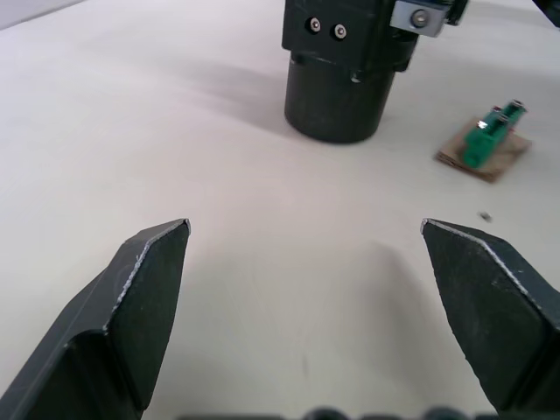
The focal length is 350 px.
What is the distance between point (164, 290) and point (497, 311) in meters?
0.069

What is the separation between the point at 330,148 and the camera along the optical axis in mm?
159

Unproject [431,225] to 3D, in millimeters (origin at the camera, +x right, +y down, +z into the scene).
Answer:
(42, 4, 94)

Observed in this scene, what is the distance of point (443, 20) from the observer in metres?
0.114

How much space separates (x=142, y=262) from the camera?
0.222 feet

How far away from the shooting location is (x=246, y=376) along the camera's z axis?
0.277 feet

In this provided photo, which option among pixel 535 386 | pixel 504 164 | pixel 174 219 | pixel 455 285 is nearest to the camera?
pixel 535 386

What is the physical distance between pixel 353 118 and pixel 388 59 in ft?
0.094

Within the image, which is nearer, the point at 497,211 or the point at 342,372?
the point at 342,372

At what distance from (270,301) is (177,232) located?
34 millimetres

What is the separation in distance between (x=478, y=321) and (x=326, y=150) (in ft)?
0.331

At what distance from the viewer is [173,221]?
9.2 centimetres

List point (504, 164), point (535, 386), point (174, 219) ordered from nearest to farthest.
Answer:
point (535, 386), point (174, 219), point (504, 164)

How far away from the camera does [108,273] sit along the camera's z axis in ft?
0.216

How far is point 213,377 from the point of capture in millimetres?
82

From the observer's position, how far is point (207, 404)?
0.077m

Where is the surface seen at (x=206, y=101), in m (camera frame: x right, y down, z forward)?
(-0.037, -0.056, 0.179)

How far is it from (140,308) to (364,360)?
2.25 inches

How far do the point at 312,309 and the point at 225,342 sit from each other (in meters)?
0.026

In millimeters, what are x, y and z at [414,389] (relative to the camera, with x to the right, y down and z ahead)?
(32, 43, 80)

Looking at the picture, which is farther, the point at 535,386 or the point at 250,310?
the point at 250,310

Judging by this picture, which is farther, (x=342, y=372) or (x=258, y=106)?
(x=258, y=106)

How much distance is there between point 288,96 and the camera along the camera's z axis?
160 mm
